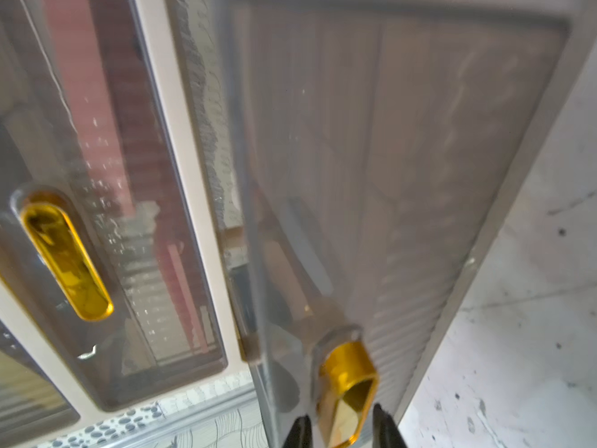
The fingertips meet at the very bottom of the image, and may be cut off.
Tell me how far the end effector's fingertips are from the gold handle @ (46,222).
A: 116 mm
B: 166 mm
A
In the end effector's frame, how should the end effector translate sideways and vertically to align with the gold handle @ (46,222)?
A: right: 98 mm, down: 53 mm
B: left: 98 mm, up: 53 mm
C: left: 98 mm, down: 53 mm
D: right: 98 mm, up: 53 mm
B
